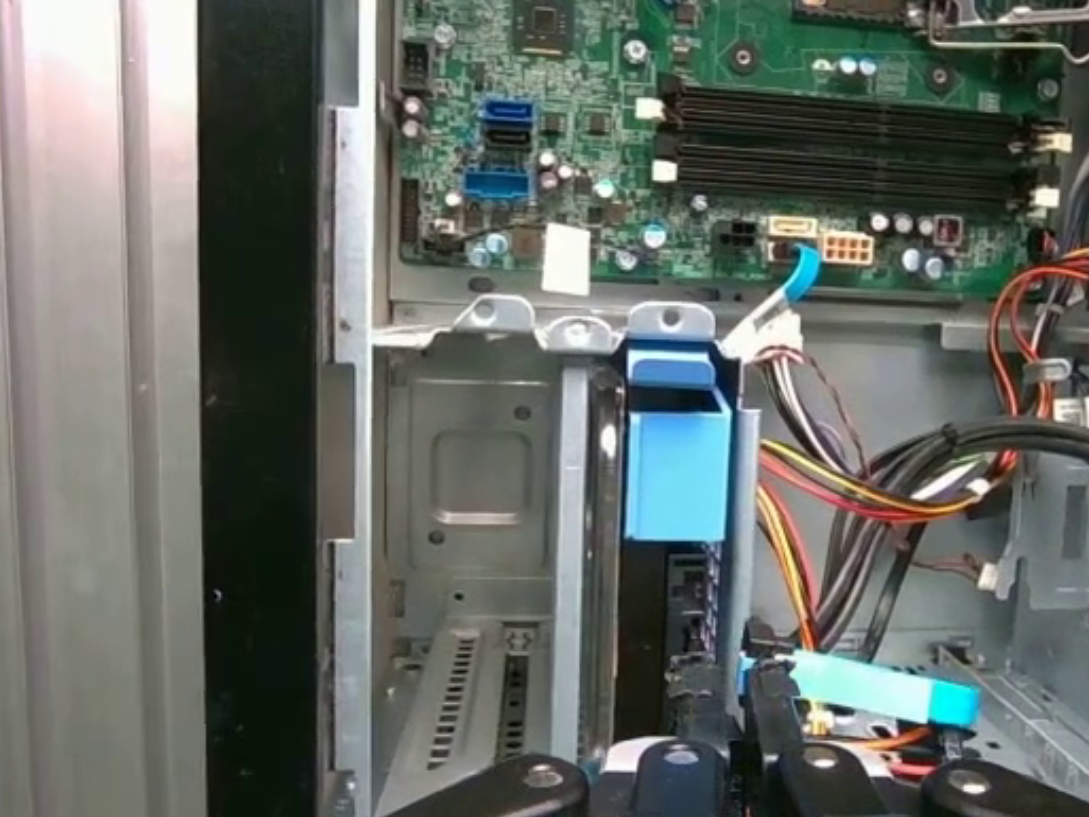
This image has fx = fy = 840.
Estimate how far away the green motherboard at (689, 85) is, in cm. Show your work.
Actual size ≈ 25.1 cm
Edge pixels: (398, 85), (1060, 85)
Size in pixels = 1060 − 398 = 662 px
Depth = focal length × actual size ÷ size in pixels = 840 × 25.1 ÷ 662 = 31.8 cm
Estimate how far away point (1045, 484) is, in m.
0.30
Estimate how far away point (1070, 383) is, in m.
0.31
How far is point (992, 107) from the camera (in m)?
0.33
